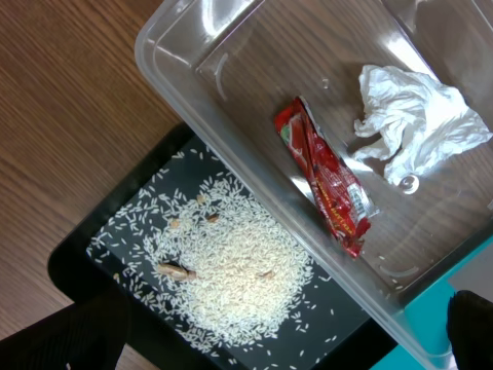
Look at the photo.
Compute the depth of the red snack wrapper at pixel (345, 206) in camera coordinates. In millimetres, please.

I'd estimate 287 millimetres.

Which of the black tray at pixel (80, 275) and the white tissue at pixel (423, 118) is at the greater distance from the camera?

My answer is the black tray.

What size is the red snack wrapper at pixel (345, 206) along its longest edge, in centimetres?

Somewhere around 13.0 centimetres.

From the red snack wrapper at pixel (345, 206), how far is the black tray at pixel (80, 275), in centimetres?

I'd say 24.4 centimetres.

